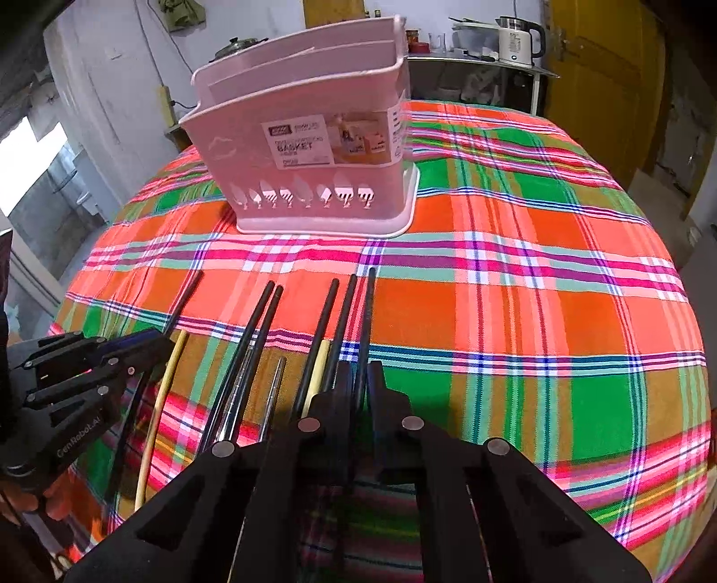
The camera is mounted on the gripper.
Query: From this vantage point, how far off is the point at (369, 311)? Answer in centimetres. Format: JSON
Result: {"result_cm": 14.8}
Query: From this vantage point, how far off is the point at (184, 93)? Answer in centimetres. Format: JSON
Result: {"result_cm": 96.1}
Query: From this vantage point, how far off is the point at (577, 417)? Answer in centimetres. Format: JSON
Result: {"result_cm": 9.2}
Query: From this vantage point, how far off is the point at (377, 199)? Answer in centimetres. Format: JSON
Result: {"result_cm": 16.3}
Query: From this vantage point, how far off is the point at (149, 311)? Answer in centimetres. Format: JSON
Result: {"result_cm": 18.1}
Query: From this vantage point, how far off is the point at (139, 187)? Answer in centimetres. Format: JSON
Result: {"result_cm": 93.8}
